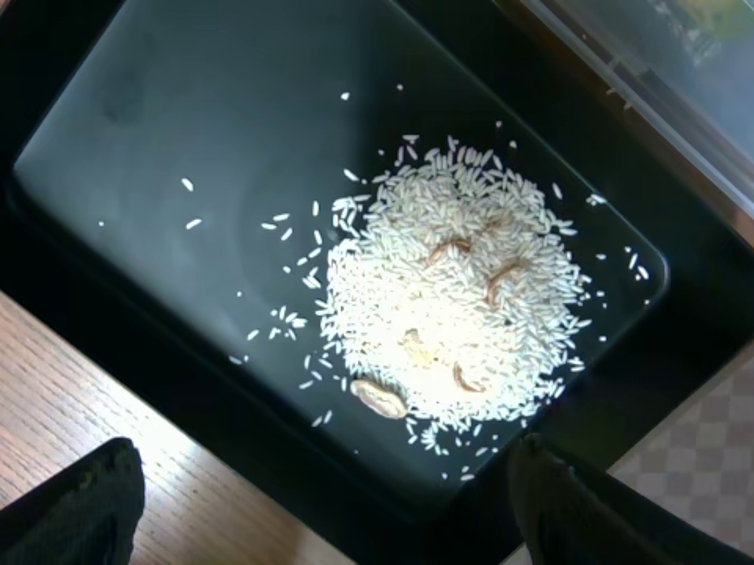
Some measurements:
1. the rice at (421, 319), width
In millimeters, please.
104 millimeters
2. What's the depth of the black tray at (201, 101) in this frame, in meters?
0.207 meters
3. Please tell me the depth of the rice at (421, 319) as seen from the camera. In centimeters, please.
21.7 centimeters
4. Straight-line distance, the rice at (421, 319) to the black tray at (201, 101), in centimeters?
12.8 centimeters
